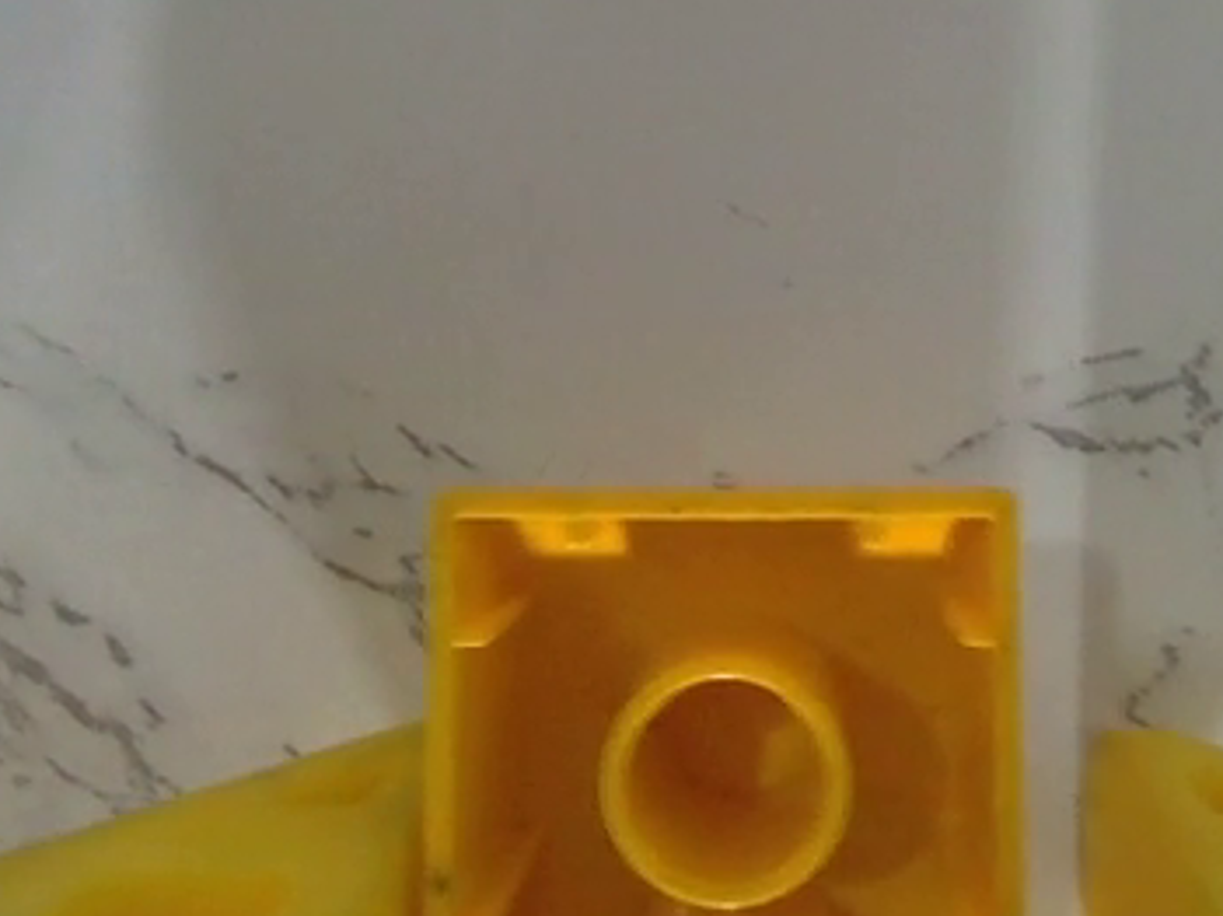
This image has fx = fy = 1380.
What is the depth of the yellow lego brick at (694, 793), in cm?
7.7
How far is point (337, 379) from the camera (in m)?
0.10
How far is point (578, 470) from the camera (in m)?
0.10
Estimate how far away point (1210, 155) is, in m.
0.10
